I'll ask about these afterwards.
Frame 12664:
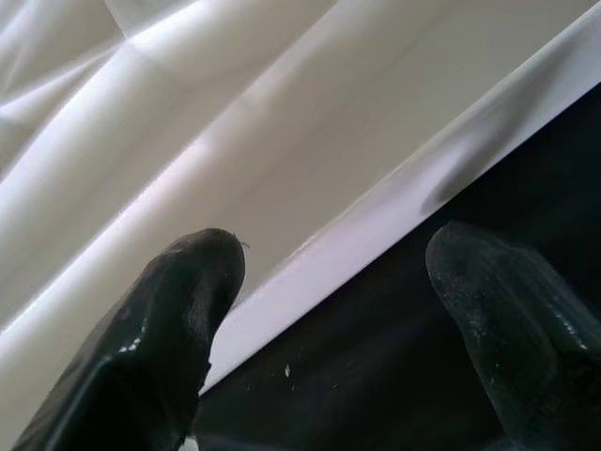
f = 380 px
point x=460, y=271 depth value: 85 millimeters
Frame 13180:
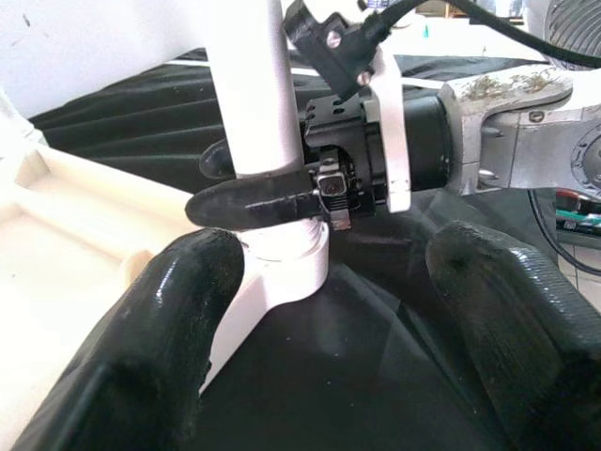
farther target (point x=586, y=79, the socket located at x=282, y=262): the socket located at x=282, y=262
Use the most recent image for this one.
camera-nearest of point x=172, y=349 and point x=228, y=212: point x=172, y=349
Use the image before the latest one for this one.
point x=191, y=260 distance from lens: 75 millimeters
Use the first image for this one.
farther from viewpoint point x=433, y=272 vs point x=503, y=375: point x=433, y=272
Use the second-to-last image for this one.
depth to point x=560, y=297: 62 millimeters
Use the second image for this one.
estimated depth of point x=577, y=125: 159 millimeters
